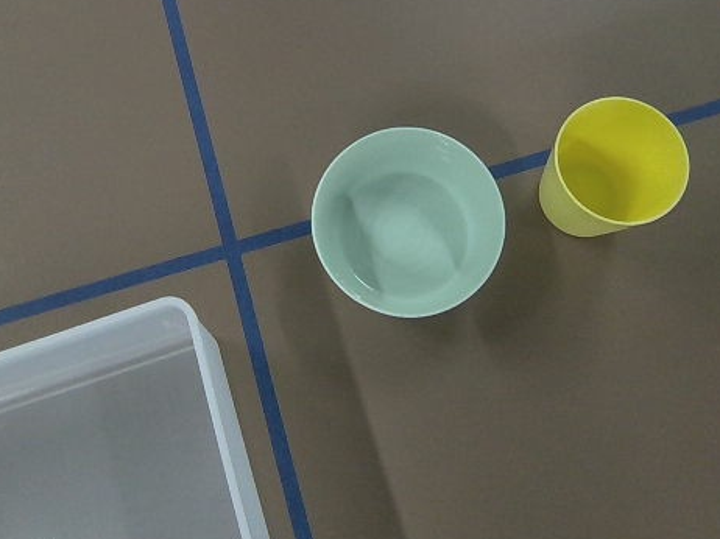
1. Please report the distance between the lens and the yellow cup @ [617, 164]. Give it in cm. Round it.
49 cm or so.
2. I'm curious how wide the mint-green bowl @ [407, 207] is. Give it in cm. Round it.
My estimate is 12 cm.
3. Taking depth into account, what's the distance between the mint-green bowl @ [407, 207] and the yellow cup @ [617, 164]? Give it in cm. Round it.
It's about 14 cm.
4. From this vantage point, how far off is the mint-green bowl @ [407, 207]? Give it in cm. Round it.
50 cm, roughly.
